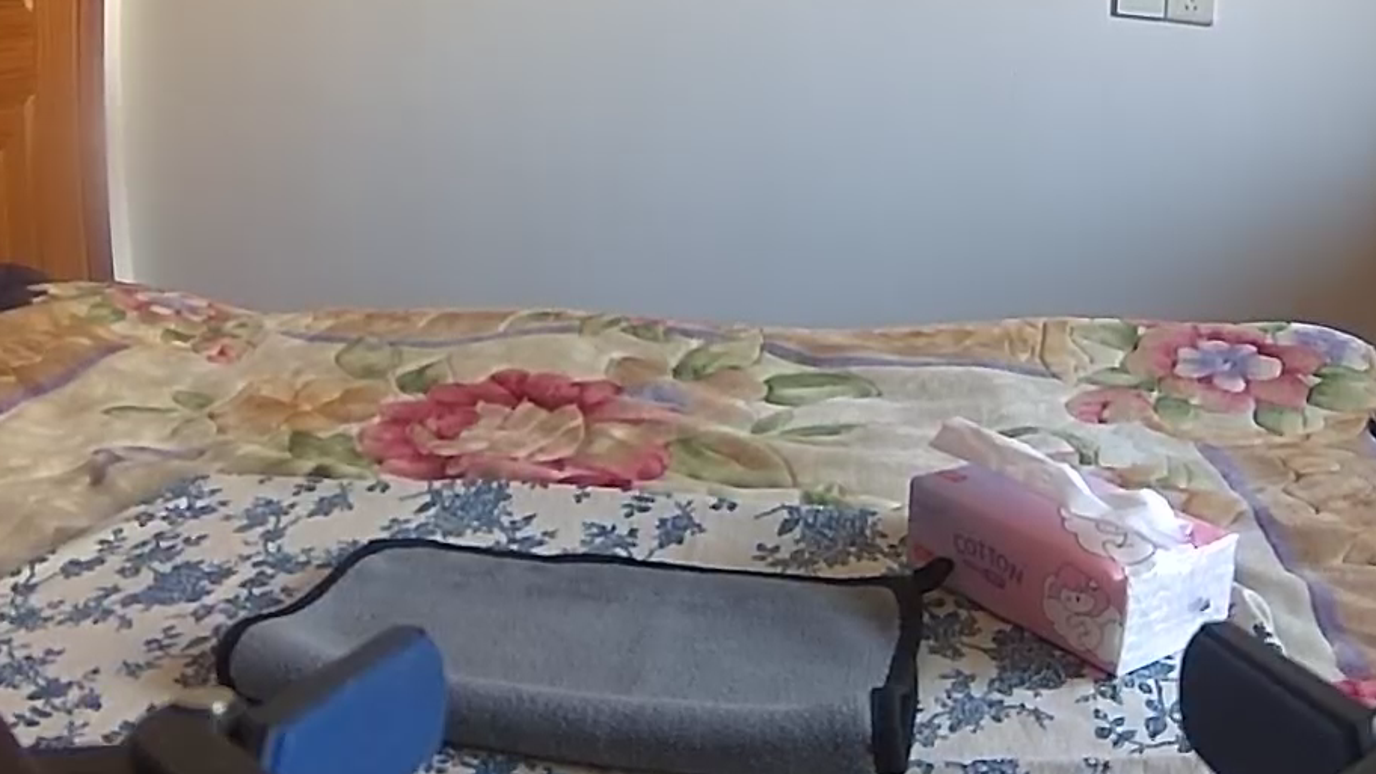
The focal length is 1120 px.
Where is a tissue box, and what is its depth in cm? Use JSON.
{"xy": [1117, 596], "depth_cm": 48.7}
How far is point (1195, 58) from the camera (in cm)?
170.6
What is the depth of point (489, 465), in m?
0.78
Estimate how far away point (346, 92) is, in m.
1.83
